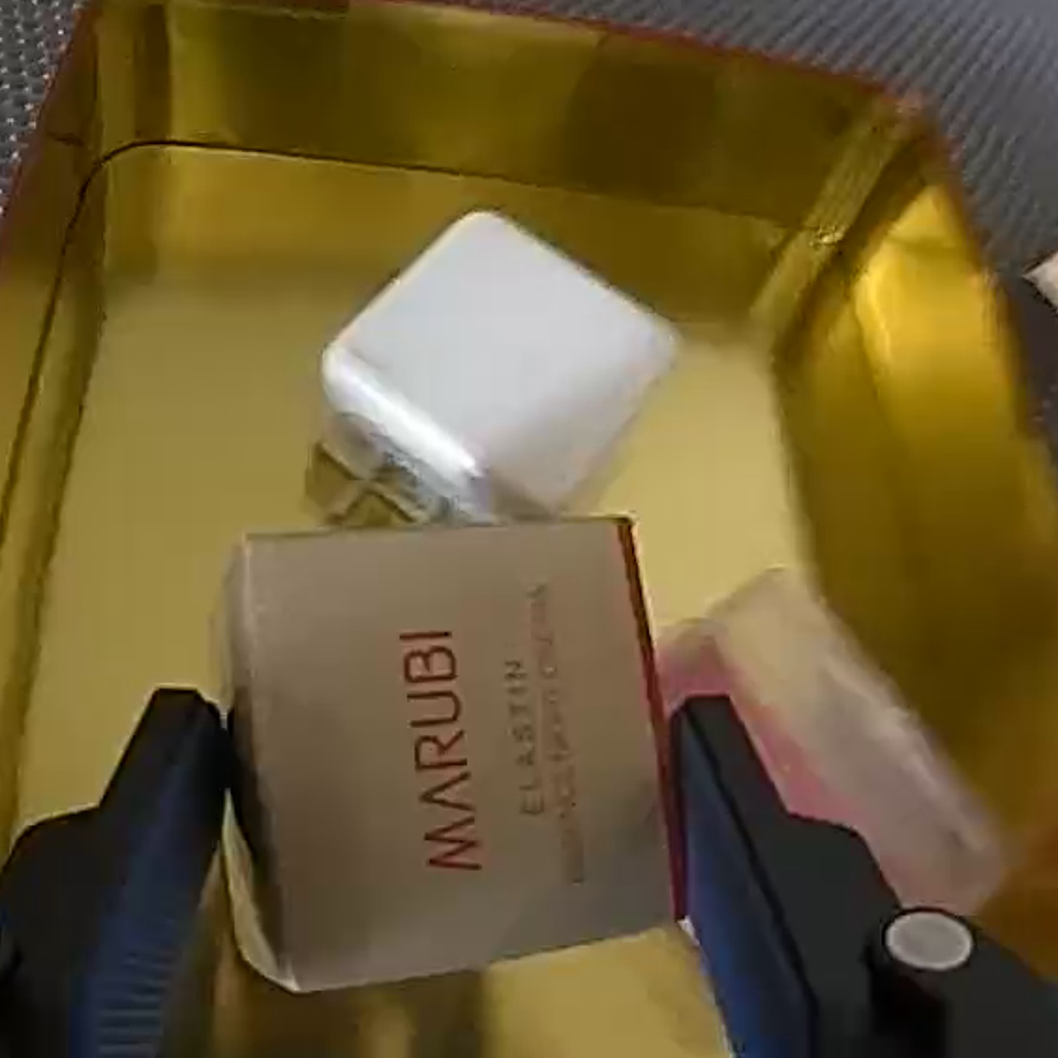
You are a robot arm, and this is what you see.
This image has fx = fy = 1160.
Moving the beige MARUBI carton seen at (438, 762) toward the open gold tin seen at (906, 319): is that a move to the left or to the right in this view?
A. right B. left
A.
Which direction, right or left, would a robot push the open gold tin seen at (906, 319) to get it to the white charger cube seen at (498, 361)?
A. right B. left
B.
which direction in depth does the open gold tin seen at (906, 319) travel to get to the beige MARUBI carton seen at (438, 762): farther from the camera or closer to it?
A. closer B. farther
A.
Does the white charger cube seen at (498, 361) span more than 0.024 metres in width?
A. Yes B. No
A.
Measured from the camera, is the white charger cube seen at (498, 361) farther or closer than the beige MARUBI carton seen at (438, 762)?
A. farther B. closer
A.
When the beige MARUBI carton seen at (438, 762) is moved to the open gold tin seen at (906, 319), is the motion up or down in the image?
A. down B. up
B.
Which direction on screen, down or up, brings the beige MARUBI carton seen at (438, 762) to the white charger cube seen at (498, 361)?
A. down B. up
B.
